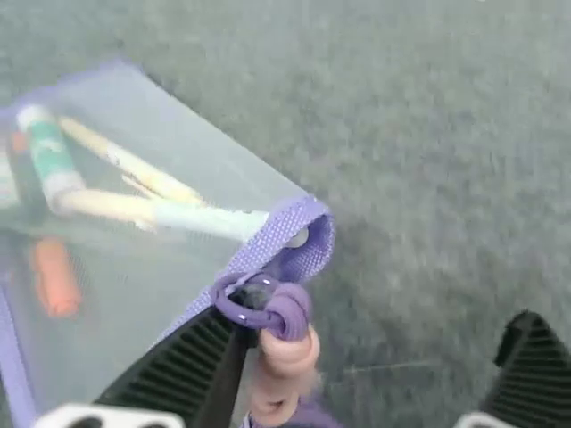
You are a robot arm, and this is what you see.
How long is the orange marker (inches)? Just the number. 1.5
Guess how far the orange marker is from the lens. Give it in inches. Just the number. 7.1
